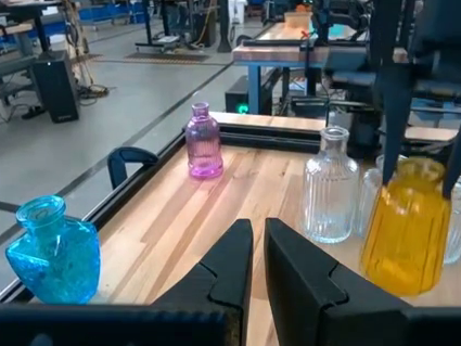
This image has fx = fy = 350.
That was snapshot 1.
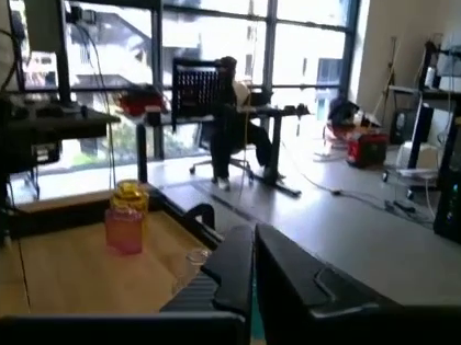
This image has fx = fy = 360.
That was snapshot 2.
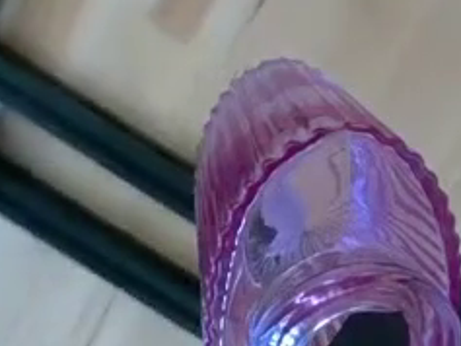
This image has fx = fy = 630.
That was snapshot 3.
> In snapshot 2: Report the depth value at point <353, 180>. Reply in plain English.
Measured from the camera, point <353, 180> is 13.0 feet away.
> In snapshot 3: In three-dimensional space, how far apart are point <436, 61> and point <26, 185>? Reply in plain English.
The Euclidean distance from point <436, 61> to point <26, 185> measures 0.7 feet.
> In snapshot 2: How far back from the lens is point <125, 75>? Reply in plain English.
Point <125, 75> appears at a camera distance of 11.6 feet.
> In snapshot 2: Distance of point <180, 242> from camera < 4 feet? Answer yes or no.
Yes
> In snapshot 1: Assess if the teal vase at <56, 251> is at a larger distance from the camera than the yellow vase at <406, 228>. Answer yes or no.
Yes
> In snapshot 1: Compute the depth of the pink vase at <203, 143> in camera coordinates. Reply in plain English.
The pink vase at <203, 143> has a depth from the camera of 2.0 feet.
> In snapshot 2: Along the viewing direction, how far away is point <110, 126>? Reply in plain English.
The picture puts point <110, 126> at a depth of 3.8 feet.
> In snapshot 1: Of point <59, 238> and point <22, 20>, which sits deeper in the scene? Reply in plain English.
Ranking point <59, 238> and point <22, 20> by depth, the farther comes out as point <22, 20>.
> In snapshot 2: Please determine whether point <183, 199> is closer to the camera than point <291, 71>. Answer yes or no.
Yes
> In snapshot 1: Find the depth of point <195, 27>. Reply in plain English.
Measured from the camera, point <195, 27> is 19.7 feet away.
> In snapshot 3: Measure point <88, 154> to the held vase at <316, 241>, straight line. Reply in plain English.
Going straight from point <88, 154> to the held vase at <316, 241> covers 0.9 feet.
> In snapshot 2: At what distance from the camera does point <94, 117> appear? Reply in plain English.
The camera's distance to point <94, 117> comes out to 3.6 feet.
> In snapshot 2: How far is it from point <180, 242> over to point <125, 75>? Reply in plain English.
A straight line from point <180, 242> to point <125, 75> would be 10.5 feet long.
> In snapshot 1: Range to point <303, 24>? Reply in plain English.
The estimated depth of point <303, 24> from the camera is 7.4 feet.
